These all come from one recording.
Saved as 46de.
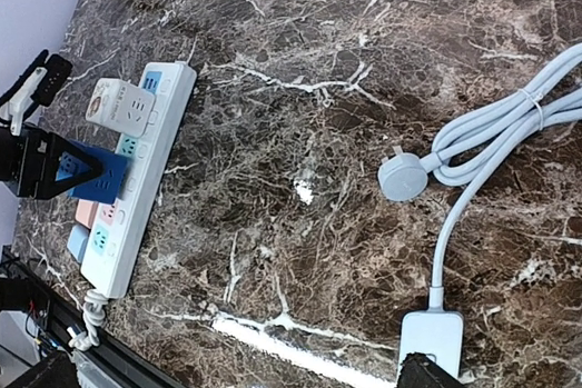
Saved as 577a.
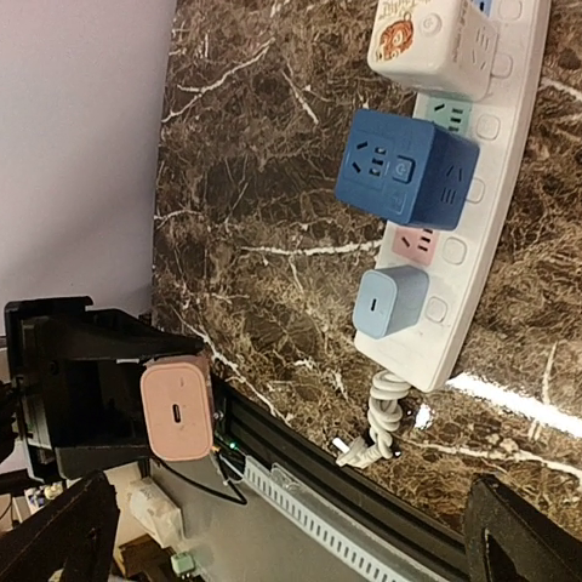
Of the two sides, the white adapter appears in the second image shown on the right.
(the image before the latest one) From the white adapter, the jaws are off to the right as seen in the photo.
